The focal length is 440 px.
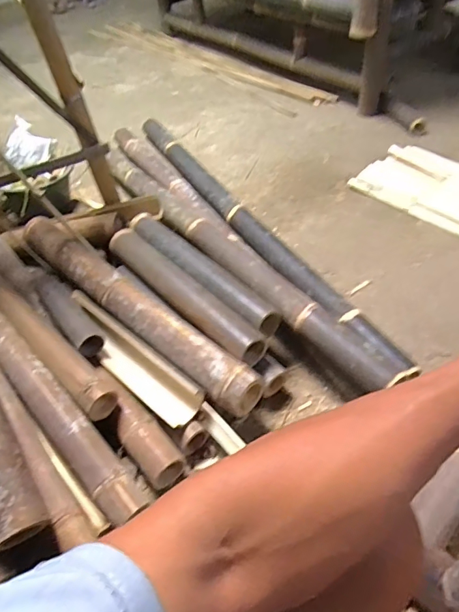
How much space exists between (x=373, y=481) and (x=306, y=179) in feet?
4.536

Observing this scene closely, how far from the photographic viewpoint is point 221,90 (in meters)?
2.046

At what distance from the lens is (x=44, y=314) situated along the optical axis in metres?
1.007

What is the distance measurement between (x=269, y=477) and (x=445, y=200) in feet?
4.296

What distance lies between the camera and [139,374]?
0.863m

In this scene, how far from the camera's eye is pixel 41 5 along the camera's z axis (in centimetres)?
87.7

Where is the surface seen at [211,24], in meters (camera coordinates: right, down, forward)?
(-0.095, -1.491, 2.322)

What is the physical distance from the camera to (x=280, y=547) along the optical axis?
23.8 centimetres

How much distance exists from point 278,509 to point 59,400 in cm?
63.1

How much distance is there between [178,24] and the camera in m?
2.408

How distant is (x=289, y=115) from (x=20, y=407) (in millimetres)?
1546

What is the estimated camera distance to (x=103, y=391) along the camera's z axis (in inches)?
31.74

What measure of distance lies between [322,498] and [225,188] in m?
1.297

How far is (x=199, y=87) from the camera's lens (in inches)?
81.91

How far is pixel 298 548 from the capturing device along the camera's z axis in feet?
0.782

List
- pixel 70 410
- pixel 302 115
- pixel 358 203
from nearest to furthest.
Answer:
pixel 70 410, pixel 358 203, pixel 302 115

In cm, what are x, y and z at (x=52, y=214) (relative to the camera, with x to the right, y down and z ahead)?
(-45.1, -23.2, 111.8)

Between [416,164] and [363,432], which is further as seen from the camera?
[416,164]

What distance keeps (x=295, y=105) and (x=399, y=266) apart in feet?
3.373

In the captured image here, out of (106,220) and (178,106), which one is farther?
(178,106)

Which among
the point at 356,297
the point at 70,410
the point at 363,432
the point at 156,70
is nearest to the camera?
the point at 363,432

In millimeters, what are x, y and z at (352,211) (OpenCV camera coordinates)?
(383, -293, 1364)

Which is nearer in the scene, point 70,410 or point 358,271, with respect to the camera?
point 70,410
